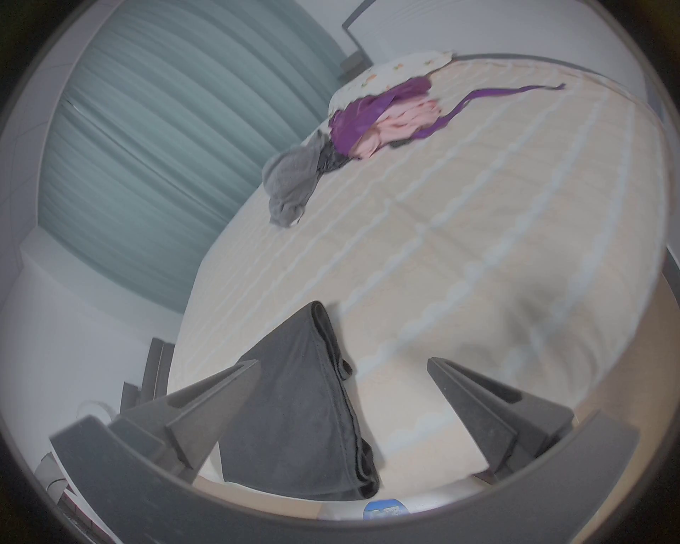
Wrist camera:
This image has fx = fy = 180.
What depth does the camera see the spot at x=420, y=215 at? Looks like 21 centimetres.
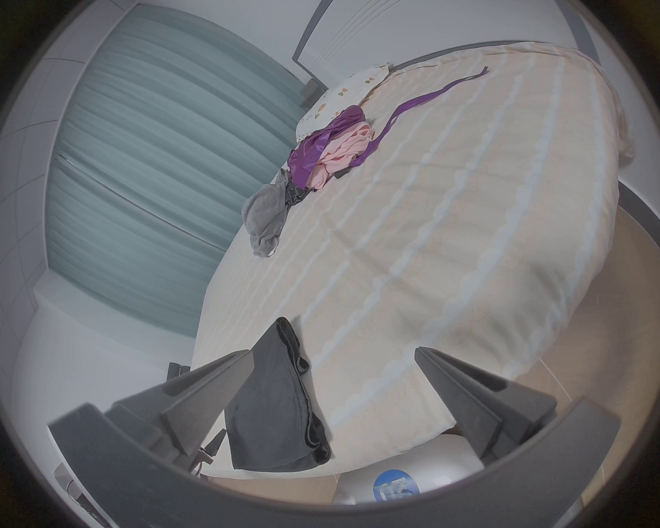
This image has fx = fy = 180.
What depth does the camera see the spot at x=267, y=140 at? Looks like 128 centimetres.
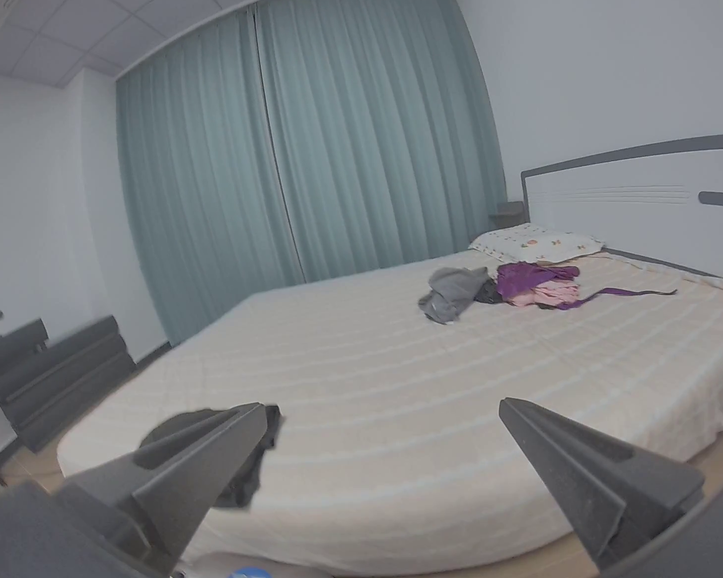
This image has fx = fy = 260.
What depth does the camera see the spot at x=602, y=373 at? Looks like 35 centimetres.
